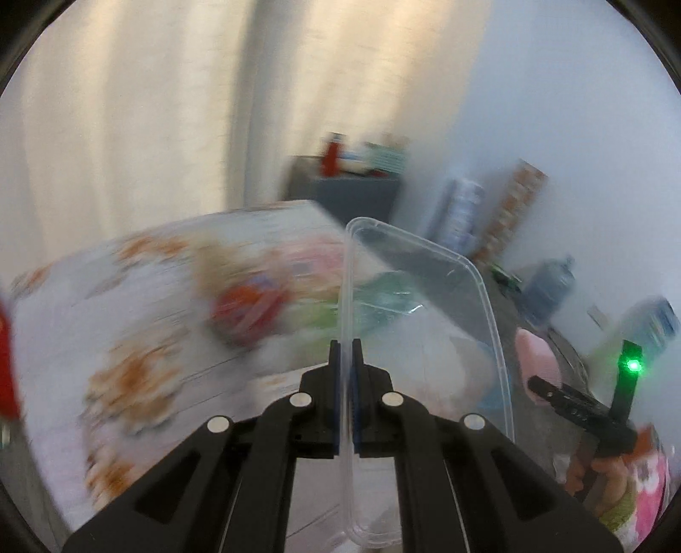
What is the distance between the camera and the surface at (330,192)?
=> Roughly 1.066 m
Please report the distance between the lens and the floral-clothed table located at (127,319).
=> Roughly 0.270 m
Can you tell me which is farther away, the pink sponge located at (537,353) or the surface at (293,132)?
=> The surface at (293,132)
